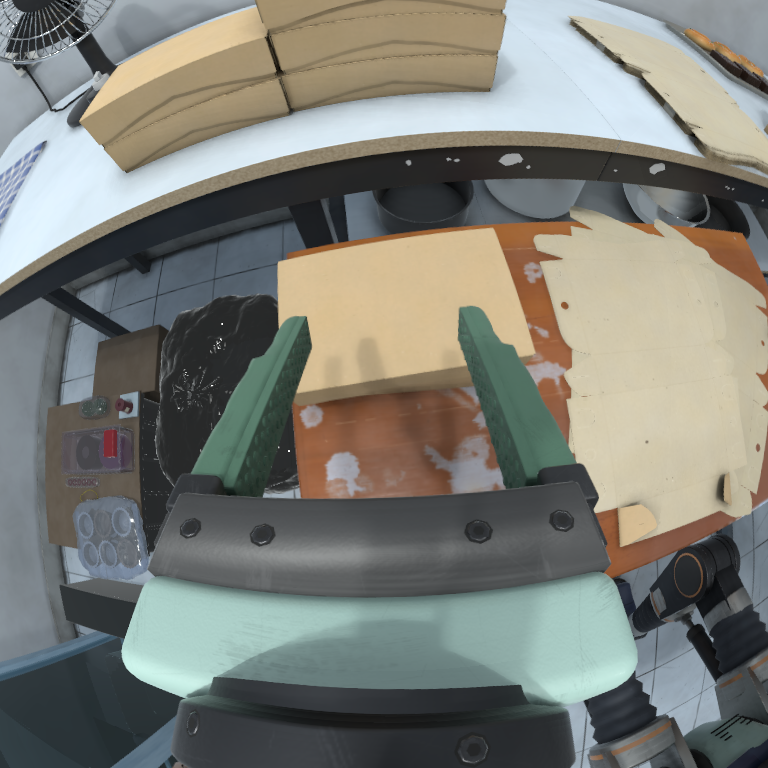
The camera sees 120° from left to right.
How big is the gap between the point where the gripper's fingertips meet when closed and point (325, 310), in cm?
12.4

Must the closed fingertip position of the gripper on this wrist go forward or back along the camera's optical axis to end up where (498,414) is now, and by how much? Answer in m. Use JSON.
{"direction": "back", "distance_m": 0.064}

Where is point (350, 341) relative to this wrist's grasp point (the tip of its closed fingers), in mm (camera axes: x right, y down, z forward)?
(-24, -5, 102)

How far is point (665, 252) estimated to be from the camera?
37.0cm

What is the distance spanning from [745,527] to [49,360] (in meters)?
2.671

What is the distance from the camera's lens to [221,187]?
0.265 metres

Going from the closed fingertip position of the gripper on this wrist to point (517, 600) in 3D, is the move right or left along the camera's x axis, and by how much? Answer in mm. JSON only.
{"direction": "right", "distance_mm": 20}

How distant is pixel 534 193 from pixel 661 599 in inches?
34.78

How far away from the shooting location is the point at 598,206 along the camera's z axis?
725 mm

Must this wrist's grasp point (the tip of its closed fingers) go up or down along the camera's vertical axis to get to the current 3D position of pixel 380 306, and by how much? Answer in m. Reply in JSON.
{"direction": "up", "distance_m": 0.033}

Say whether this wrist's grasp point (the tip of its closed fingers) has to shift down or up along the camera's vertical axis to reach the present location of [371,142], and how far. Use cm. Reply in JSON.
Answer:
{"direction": "up", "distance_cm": 16.7}

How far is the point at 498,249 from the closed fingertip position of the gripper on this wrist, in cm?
17.3

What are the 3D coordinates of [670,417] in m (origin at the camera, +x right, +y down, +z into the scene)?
(0.317, 0.037, 0.317)

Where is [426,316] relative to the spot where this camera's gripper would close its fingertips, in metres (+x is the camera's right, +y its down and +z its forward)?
(0.032, -0.024, 0.103)

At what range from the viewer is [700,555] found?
0.418 m

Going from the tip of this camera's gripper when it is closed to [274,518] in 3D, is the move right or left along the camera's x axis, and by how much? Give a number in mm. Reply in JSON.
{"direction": "left", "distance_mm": 19}

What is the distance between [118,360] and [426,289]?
38.04 inches

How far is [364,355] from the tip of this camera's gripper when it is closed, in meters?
0.099

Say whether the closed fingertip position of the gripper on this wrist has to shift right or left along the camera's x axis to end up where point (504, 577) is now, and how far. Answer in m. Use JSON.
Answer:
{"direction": "right", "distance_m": 0.019}

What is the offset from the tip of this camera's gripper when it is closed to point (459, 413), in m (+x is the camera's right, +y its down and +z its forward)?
(0.072, 0.054, 0.174)
